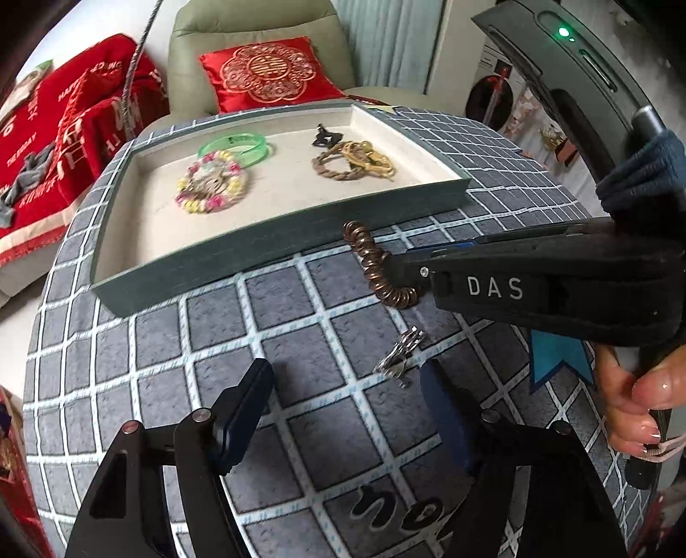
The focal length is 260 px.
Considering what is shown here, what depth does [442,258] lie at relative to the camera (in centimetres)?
8.8

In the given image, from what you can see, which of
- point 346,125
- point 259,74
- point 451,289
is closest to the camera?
point 451,289

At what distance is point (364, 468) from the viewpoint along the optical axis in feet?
0.333

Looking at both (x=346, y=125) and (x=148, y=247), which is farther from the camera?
(x=346, y=125)

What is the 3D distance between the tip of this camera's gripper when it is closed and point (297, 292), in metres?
0.050

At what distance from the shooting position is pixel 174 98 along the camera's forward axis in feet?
2.042

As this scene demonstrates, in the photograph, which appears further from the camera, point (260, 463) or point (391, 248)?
point (391, 248)

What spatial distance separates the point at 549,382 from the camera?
0.133m

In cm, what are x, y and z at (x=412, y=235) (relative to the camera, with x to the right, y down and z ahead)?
(5.0, -4.4, 19.2)

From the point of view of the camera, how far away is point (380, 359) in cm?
13.4

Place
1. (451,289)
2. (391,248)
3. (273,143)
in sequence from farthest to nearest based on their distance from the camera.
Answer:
(273,143) > (391,248) > (451,289)

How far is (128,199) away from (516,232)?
0.307 meters

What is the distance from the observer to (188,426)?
65mm

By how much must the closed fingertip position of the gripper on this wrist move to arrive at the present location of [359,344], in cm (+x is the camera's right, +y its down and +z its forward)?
(0.7, -0.8, 0.7)

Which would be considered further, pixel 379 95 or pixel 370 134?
pixel 379 95

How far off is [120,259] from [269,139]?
0.215 m

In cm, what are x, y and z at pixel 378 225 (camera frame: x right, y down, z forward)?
(2.3, -5.0, 18.6)

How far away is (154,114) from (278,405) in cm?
136.0

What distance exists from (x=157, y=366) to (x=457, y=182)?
24.6 cm

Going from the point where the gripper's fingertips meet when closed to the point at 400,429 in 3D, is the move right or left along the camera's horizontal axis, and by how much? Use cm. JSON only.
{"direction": "right", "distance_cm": 2.6}

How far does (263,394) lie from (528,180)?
44.4 cm

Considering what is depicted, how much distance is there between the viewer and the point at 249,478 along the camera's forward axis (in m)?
0.092

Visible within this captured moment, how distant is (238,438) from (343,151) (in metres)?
0.237

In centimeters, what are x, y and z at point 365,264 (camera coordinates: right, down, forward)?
(1.1, -1.7, 14.8)

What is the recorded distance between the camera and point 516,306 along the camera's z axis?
5.9 centimetres

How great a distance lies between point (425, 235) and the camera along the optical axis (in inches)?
7.66

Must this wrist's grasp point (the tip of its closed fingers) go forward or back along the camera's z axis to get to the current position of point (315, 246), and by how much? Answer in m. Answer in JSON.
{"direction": "forward", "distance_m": 0.042}
